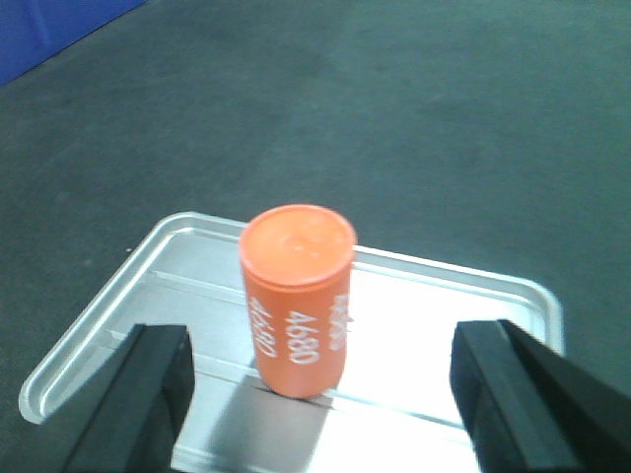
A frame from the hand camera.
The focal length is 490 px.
> Compute the depth of pixel [343, 138] in camera coordinates. Report lengths in cm. No need to be exact. Leave out the unit.
39
> Along the camera's optical axis, how much farther is pixel [599, 45] than pixel [235, 413]? Report lengths in cm. No need to be exact. Leave out the unit.
29
> camera to pixel [29, 212] distance pls
Report lengths in cm. No need to be exact. Leave out the unit.
33
